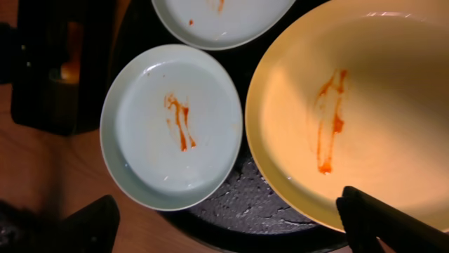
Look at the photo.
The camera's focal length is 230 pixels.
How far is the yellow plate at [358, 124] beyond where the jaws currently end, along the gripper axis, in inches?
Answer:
~4 in.
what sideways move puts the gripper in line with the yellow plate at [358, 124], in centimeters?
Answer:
Right by 11 cm.
